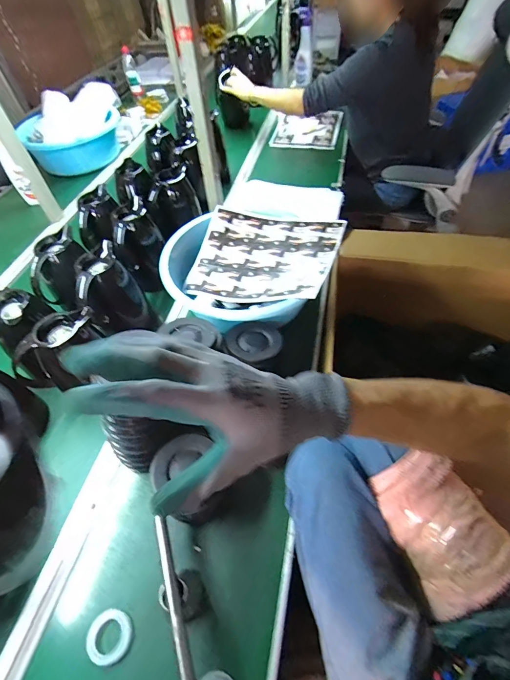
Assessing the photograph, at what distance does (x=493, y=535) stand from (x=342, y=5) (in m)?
1.910

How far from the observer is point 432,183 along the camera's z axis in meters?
1.227

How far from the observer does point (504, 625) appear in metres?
0.388

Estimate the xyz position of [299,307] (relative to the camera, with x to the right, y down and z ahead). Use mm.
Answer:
(87, -65, 650)

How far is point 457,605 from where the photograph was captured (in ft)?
1.366

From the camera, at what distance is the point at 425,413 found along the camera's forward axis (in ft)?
0.952

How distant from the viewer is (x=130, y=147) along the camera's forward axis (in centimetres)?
151.6

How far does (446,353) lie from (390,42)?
1025 millimetres

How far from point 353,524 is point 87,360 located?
1.322ft

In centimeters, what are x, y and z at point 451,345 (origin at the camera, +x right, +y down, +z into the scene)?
(65.4, 1.7, 110.7)

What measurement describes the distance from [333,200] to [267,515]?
96.9 cm

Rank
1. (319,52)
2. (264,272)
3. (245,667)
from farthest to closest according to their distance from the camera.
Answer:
1. (319,52)
2. (264,272)
3. (245,667)

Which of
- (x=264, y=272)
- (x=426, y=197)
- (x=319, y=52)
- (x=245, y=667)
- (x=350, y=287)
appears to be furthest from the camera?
(x=319, y=52)

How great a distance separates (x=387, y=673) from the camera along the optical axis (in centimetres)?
37.0

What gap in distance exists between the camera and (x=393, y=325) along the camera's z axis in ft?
3.682

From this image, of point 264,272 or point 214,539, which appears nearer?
point 214,539

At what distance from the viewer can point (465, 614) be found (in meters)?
0.409

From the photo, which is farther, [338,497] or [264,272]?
[264,272]

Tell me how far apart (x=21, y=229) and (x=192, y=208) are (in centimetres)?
60.5

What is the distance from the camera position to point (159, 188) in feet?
2.868

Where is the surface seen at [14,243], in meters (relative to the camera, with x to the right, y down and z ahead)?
(-0.776, -0.311, 1.071)

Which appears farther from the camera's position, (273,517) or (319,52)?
(319,52)

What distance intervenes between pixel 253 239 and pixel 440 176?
0.840 metres
